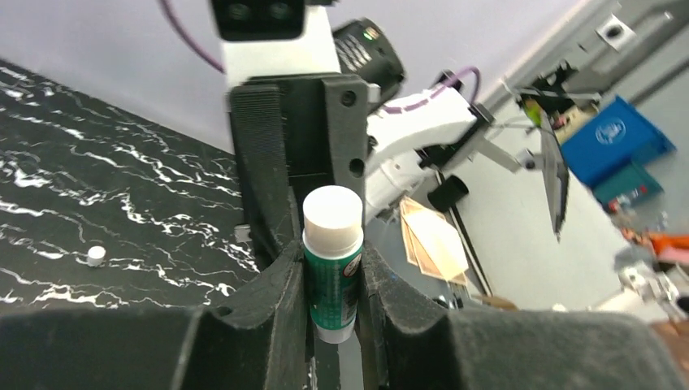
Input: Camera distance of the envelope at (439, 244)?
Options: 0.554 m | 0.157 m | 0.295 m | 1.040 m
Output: 1.040 m
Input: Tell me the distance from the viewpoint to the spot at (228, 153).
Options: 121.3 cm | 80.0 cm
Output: 80.0 cm
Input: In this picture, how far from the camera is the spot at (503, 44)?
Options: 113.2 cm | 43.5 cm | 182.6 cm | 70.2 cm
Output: 70.2 cm
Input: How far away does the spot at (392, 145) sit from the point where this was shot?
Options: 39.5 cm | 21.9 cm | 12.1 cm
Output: 39.5 cm
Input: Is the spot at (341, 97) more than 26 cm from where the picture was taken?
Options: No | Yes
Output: No
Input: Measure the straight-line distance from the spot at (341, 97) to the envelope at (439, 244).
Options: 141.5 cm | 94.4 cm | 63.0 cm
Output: 94.4 cm
